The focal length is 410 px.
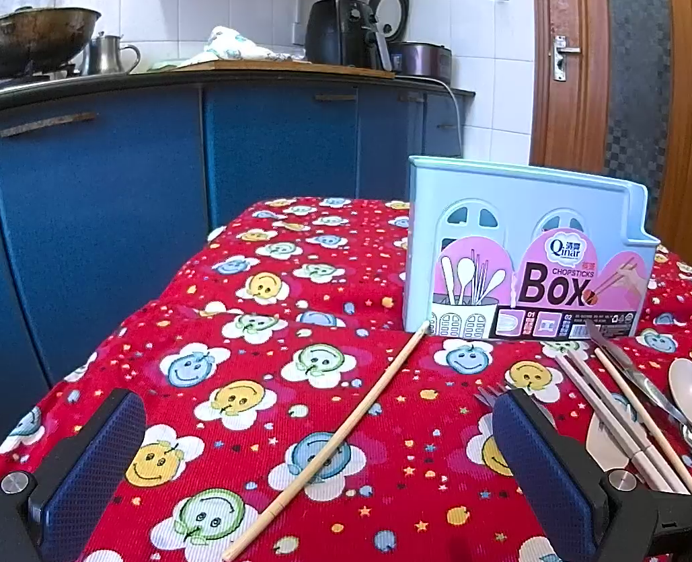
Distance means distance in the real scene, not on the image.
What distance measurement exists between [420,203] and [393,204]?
0.309 metres

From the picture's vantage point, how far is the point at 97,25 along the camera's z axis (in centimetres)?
80.1

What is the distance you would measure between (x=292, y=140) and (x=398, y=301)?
0.631 metres

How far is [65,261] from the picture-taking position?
1.741ft

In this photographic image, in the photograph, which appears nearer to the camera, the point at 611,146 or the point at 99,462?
the point at 99,462

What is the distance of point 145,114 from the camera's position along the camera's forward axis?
0.569 metres

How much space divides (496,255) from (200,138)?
60.1cm

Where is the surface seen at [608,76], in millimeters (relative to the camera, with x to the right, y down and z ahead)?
(966, -729, 1151)

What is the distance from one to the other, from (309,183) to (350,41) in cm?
58.8

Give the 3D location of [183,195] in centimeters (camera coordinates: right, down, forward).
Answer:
(-28.3, -14.9, 68.1)

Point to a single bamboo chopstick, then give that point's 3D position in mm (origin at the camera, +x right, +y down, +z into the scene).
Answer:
[335,439], at (-4, 69, 173)

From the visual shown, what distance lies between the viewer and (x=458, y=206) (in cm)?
23.8

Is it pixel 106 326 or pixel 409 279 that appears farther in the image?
pixel 106 326

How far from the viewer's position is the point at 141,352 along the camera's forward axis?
23.0 cm

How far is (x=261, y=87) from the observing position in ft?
2.415

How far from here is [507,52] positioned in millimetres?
1364

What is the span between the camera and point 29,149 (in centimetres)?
43.3
